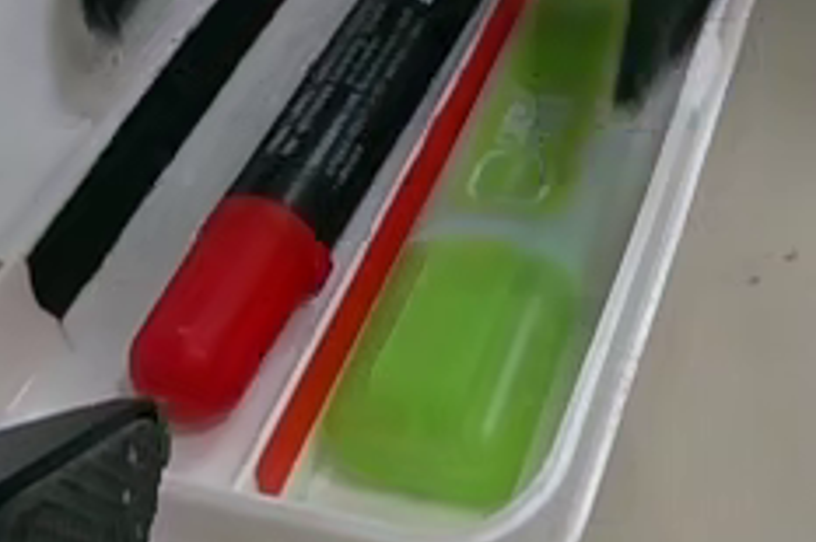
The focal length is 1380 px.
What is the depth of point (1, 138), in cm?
21.6
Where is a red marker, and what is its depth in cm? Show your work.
Pixel: (253, 267)
Edges: (274, 123), (370, 188)
Span in pixels = sqrt((370 - 274)^2 + (188 - 123)^2) = 116 px
True span: about 1.8 cm
Distance = focal length * true span / span in pixels = 1380 * 1.8 / 116 = 21.4 cm
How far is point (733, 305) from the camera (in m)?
0.20
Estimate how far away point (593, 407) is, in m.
0.18
